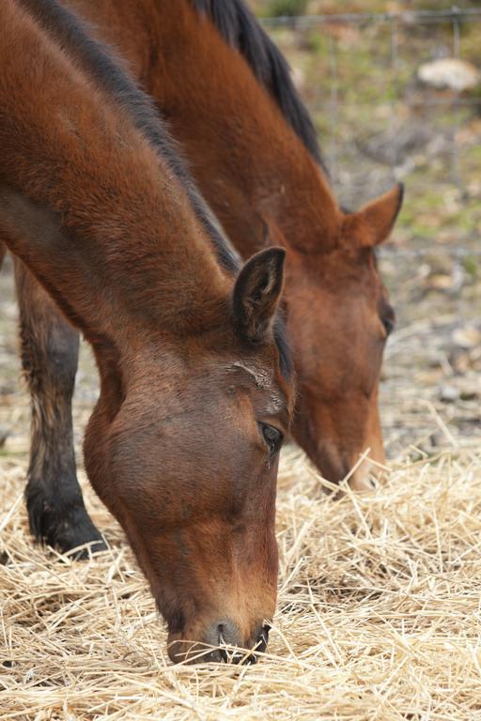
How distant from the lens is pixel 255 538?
243 inches

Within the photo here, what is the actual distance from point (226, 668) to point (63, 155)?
57.8 inches

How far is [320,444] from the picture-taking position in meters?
9.70

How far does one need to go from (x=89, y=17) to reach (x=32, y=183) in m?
3.11

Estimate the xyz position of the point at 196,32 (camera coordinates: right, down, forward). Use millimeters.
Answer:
(-186, -1400, 9578)

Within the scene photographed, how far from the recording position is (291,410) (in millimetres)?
6289

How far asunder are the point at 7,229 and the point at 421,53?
1708 centimetres

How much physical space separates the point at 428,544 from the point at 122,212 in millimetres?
2635

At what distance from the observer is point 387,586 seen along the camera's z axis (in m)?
7.73

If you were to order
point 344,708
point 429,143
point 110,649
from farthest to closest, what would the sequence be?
point 429,143
point 110,649
point 344,708

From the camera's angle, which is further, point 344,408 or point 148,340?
point 344,408

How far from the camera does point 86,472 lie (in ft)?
21.2

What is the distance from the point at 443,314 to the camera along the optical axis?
51.2 ft

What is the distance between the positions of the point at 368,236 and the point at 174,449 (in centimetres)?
409

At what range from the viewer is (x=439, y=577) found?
25.6ft

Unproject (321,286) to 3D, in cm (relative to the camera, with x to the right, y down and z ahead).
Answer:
(35, -32, 975)

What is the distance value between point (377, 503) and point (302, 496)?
0.92m

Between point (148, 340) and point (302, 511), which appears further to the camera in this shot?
point (302, 511)

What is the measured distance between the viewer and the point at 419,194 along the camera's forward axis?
19203 mm

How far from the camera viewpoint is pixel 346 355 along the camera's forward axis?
31.9 feet

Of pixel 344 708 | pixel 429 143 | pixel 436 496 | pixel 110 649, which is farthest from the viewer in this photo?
pixel 429 143

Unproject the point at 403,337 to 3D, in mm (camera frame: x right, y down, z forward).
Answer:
(1068, -151, 14727)
